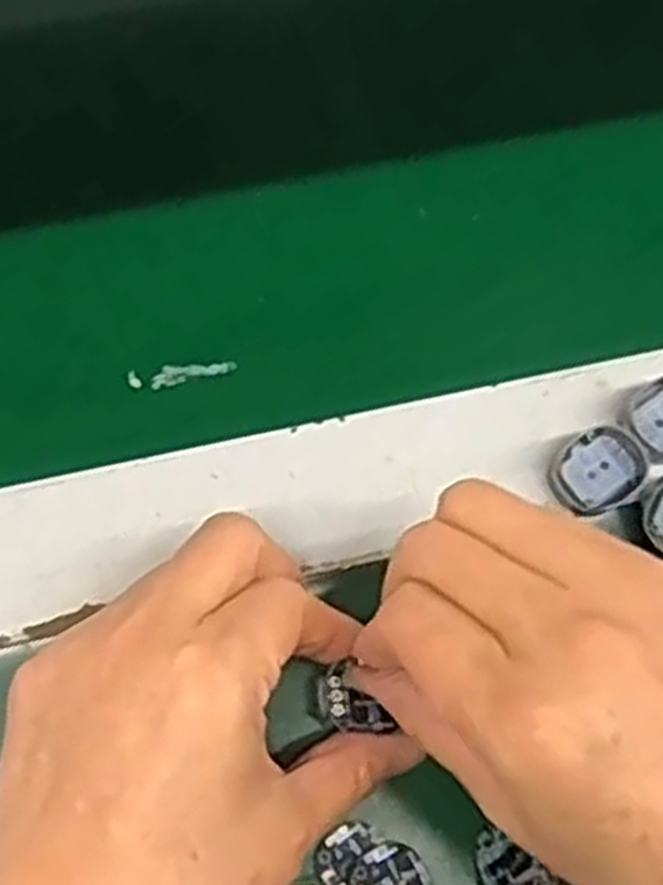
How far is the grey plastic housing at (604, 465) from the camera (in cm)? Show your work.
Edge pixels: (555, 496), (637, 443)
Real size ≈ 3.1 cm
Size in pixels = √((637 - 555)² + (496 - 443)²) = 98 px
Focal length ≈ 1040 px
Depth = focal length × real size / size in pixels = 1040 × 3.1 / 98 = 32.9 cm
